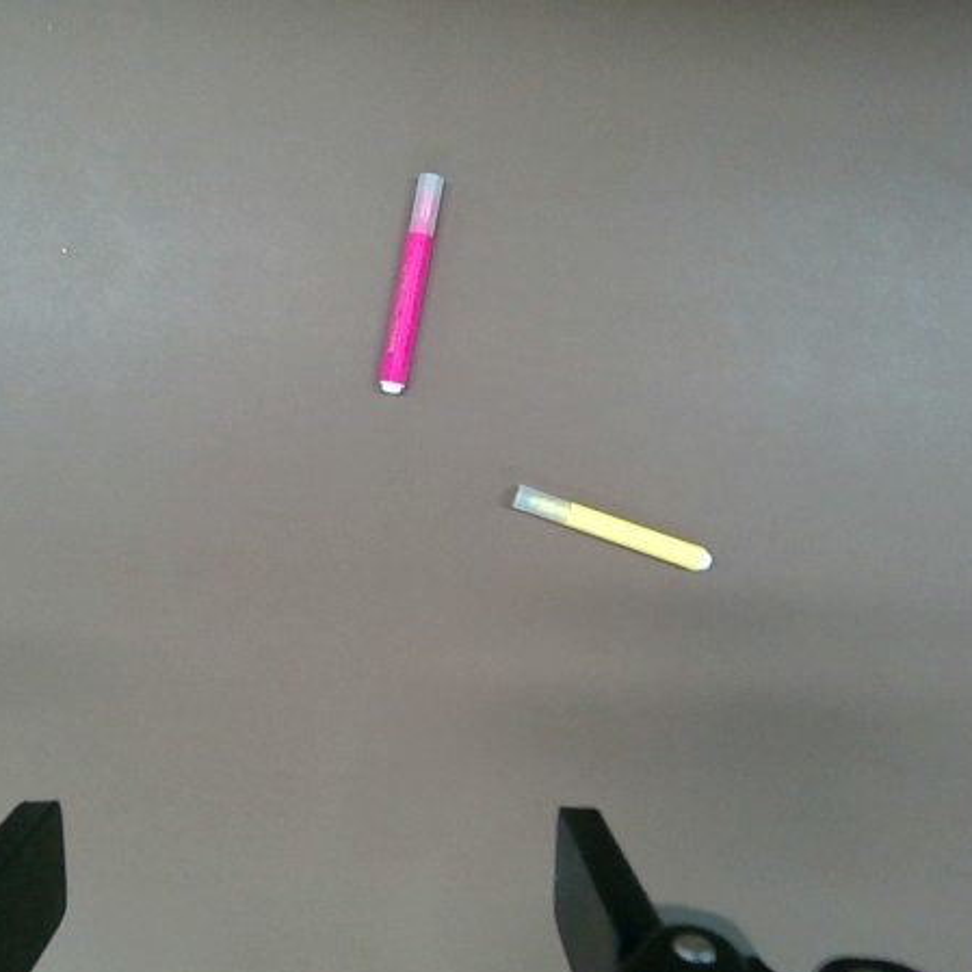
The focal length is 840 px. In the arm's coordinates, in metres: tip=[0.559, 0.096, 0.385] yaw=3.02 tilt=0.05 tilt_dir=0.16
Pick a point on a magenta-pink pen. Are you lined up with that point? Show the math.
Magenta-pink pen: pixel (416, 265)
Going straight down, the gripper lands at: (379, 537)
Gap right in the picture ~ 0.026 m
Gap up in the picture ~ 0.171 m
Picture right, in the arm's axes = (cos(yaw), sin(yaw)) = (cos(3.02), sin(3.02)) = (-0.993, 0.121)
Picture up, in the arm's axes = (-sin(yaw), cos(yaw)) = (-0.121, -0.993)
Move = gap right * picture right + gap up * picture up = 0.026 * (-0.993, 0.121) + 0.171 * (-0.121, -0.993) = (-0.047, -0.167) m
New position = tip + move = (0.559, 0.096) + (-0.047, -0.167) = (0.512, -0.071) m
Distance to move = sqrt((-0.047)**2 + (-0.167)**2) = 0.173 m
Lined up (within 0.02 m)? 0.173 >= 0.02, so no
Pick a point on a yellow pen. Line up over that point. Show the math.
Yellow pen: pixel (661, 546)
Going straight down, the gripper lands at: (379, 537)
Gap right in the picture ~ 0.182 m
Gap up in the picture ~ -0.007 m
Picture right, in the arm's axes = (cos(yaw), sin(yaw)) = (cos(3.02), sin(3.02)) = (-0.993, 0.121)
Picture up, in the arm's axes = (-sin(yaw), cos(yaw)) = (-0.121, -0.993)
Move = gap right * picture right + gap up * picture up = 0.182 * (-0.993, 0.121) + (-0.007) * (-0.121, -0.993) = (-0.180, 0.029) m
New position = tip + move = (0.559, 0.096) + (-0.180, 0.029) = (0.379, 0.125) m
Distance to move = sqrt((-0.180)**2 + 0.029**2) = 0.182 m
Lined up already (within 0.02 m)? 0.182 >= 0.02, so no
